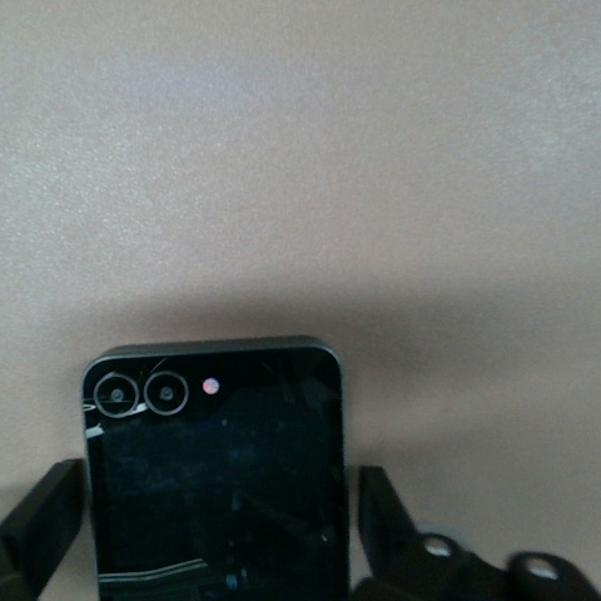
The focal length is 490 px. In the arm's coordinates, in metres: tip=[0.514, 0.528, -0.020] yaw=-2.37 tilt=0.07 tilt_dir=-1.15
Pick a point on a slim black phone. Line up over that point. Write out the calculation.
Slim black phone: at (215, 450)
Spot straight below the gripper: (224, 478)
Offset right in the picture ≈ -0.001 m
Offset up in the picture ≈ 0.020 m
Picture right, in the arm's axes = (cos(yaw), sin(yaw)) = (cos(-2.37), sin(-2.37)) = (-0.717, -0.697)
Picture up, in the arm's axes = (-sin(yaw), cos(yaw)) = (0.697, -0.717)
Move = offset right × picture right + offset up × picture up = -0.001 × (-0.717, -0.697) + 0.020 × (0.697, -0.717) = (0.015, -0.014) m
Target = tip + move = (0.514, 0.528) + (0.015, -0.014) = (0.529, 0.514) m
Length of the move = √(0.015² + (-0.014)²) = 0.021 m
Lined up to begin with (within 0.02 m)? 0.021 ≥ 0.02, so no
